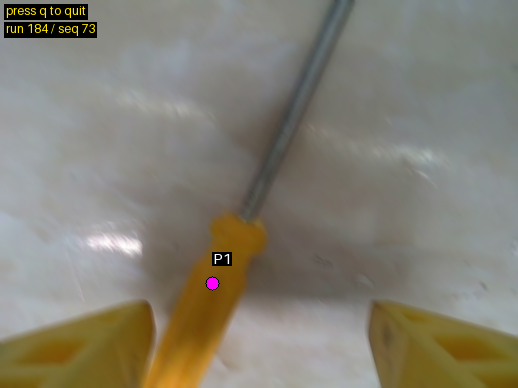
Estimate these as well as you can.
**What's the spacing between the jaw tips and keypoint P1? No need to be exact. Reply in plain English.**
Distance from the fingertips to keypoint P1: 0.02 metres.

